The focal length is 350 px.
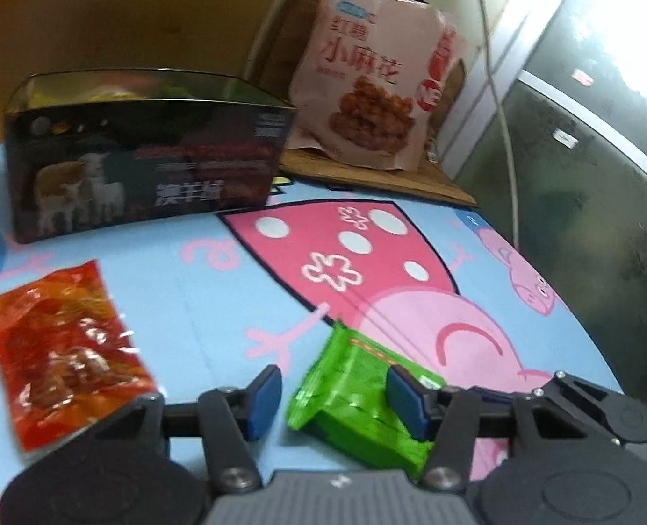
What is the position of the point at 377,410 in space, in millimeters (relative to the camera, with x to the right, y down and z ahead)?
(22, 63, 137)

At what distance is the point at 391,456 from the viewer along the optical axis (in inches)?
4.94

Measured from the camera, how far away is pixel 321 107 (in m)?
0.372

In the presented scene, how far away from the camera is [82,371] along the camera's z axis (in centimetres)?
11.3

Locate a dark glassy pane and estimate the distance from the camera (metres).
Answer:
(612, 182), 0.379 metres

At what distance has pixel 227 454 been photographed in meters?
0.064

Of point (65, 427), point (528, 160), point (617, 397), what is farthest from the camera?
point (528, 160)

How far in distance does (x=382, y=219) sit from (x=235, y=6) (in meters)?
0.288

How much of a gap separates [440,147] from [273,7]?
0.417 m

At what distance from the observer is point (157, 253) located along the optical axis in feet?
0.641

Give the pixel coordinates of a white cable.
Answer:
[505, 126]

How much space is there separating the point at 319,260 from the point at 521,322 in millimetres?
206

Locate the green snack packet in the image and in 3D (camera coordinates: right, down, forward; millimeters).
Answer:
(360, 406), at (15, 60, 136)

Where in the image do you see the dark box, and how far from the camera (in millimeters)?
[145,159], 187 millimeters

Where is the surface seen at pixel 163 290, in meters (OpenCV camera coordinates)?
(-0.088, 0.014, 0.177)

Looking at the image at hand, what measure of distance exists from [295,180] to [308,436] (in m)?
0.255

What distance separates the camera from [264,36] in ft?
1.162

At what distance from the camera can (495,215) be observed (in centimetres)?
55.4

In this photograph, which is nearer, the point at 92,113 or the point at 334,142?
the point at 92,113

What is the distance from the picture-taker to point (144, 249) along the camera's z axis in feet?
0.635

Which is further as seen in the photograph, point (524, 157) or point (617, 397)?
point (524, 157)
